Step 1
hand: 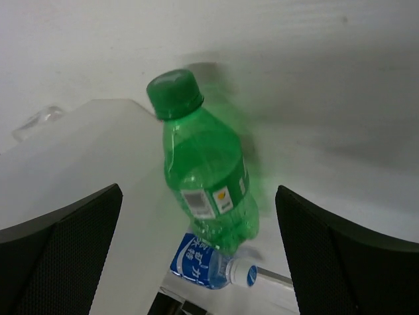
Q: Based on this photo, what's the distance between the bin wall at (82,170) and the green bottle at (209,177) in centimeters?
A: 9.2 cm
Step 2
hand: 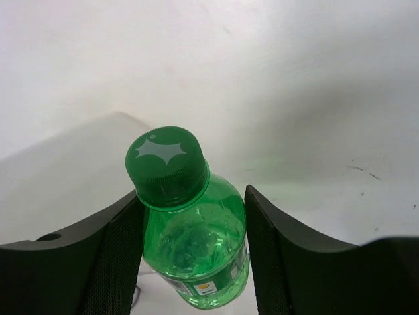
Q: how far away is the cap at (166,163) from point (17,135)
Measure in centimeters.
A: 44.9 cm
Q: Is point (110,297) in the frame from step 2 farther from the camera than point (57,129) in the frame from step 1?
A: no
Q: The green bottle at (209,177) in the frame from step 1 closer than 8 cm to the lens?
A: no
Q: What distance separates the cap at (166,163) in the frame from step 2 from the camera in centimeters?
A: 10.9 cm
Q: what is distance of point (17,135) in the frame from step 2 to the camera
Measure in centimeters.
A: 43.4 cm
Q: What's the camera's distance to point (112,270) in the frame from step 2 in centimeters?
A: 9.0 cm
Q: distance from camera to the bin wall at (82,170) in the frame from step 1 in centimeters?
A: 18.4 cm
